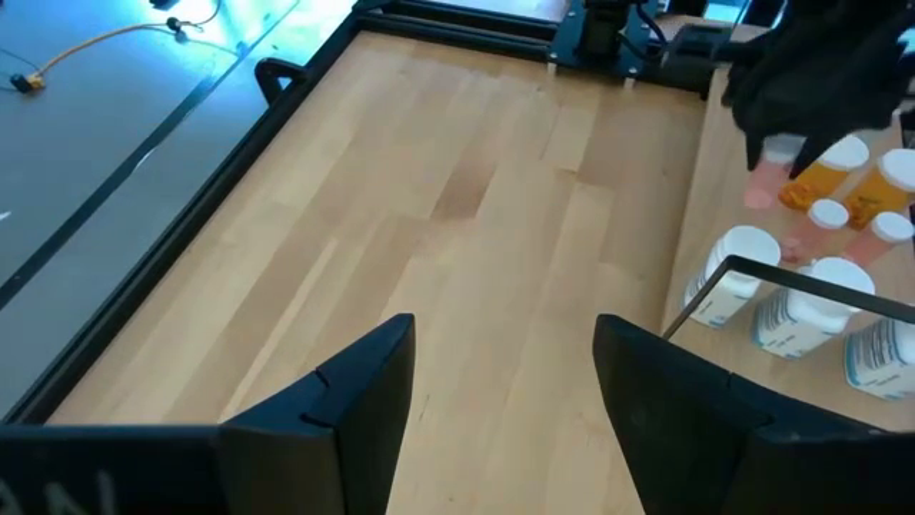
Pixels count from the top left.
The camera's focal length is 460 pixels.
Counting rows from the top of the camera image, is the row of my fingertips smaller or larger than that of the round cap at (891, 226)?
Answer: The row number is larger for the fingertips.
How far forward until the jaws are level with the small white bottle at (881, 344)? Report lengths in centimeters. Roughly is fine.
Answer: Depth-wise, along the approach, the small white bottle at (881, 344) lies in front of the fingers by 19 centimeters.
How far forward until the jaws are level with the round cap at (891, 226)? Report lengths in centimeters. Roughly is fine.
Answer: Depth-wise, along the approach, the round cap at (891, 226) lies in front of the fingers by 25 centimeters.
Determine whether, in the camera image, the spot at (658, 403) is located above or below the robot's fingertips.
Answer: The spot at (658, 403) appears below the robot's fingertips in the camera image.
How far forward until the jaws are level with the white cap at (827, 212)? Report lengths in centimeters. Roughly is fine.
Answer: Depth-wise, along the approach, the white cap at (827, 212) lies in front of the fingers by 27 centimeters.
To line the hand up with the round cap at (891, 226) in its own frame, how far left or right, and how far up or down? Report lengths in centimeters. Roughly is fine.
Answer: To center the round cap at (891, 226) on the tool axis, the gripper moves 33 centimeters right and 4 centimeters down.
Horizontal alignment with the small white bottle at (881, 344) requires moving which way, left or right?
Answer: Horizontally, the small white bottle at (881, 344) is offset from the gripper to the right.
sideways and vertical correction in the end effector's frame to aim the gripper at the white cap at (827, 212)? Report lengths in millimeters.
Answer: To center the white cap at (827, 212) on the tool axis, the gripper moves 286 millimeters right and 34 millimeters down.
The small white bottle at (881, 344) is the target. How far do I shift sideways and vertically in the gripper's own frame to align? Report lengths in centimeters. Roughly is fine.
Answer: The sideways and vertical offset from the gripper's axis to the small white bottle at (881, 344) is 29 centimeters right and 11 centimeters down.
